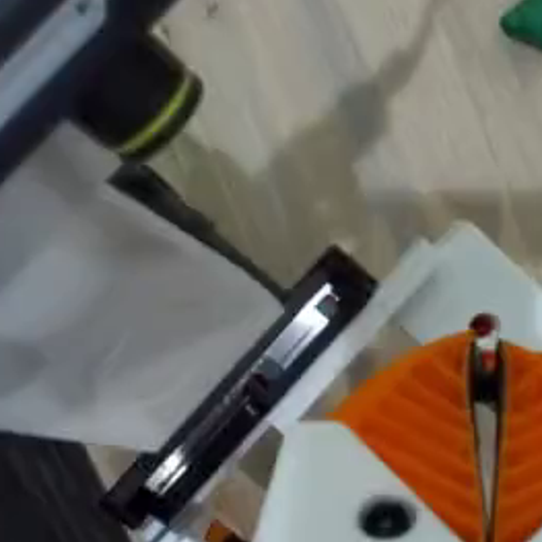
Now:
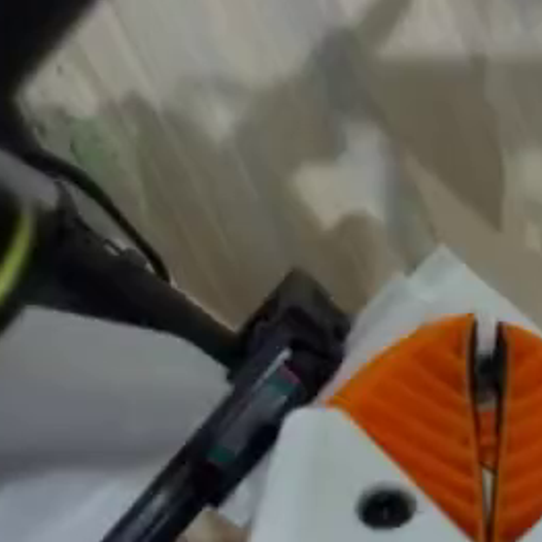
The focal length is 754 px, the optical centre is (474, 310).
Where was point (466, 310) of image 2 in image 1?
moved
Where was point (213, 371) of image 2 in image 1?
[269, 291]
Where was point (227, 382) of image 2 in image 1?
[280, 301]
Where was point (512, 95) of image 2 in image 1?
[509, 141]
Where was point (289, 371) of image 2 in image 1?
[330, 302]
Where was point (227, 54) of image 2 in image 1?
[266, 99]
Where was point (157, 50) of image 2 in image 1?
[207, 94]
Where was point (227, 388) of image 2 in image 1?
[280, 306]
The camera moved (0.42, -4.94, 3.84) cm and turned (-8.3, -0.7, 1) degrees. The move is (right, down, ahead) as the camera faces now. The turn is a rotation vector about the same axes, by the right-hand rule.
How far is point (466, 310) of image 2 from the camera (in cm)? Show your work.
Same point in image 1: it moved, so can't triangulate
Depth by eye: about 19.1 cm
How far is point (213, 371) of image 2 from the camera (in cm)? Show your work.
Same point in image 1: (269, 291)
Lens distortion: small
Without the rotation = (269, 291) rotated by (8.3, 0.7, -1) degrees = (275, 184)
Shift in y = 184 - 371 = -187 px
Pixels from centre = 184 - 310 = -126 px
Depth = (focal length * move down - pixels from centre * move ahead) / shift = (754 * (-4.94) - (-126) * 3.84) / (-187) = (-3724.76 - (-483.84)) / (-187) = -3240.92 / (-187) = 17.3 cm
